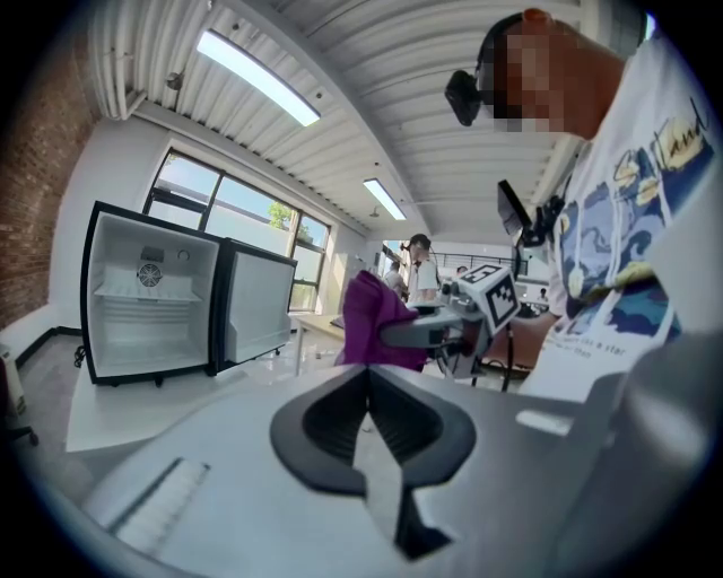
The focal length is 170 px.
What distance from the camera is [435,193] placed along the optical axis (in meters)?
2.354

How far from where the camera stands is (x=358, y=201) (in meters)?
3.074

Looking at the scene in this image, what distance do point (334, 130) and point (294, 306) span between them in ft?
10.500

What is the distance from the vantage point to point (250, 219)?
2401 mm

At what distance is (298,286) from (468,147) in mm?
3623

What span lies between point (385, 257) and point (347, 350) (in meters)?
4.280

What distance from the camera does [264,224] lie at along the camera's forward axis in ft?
8.652

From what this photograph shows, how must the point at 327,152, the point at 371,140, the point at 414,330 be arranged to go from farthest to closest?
the point at 327,152 > the point at 371,140 > the point at 414,330

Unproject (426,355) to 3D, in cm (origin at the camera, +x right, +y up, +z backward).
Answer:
(9.5, -9.9, -22.8)

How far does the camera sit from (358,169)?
83.70 inches

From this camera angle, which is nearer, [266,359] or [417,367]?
[417,367]

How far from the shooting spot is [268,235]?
2734mm

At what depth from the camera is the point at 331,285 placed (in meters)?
3.717

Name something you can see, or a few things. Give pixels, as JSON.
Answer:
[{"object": "fridge", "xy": [148, 299]}]

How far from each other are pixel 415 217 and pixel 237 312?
3415mm

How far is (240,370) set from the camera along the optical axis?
1.795 ft

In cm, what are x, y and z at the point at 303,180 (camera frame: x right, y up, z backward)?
(-95.2, 177.5, -251.1)

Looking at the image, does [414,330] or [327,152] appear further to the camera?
[327,152]
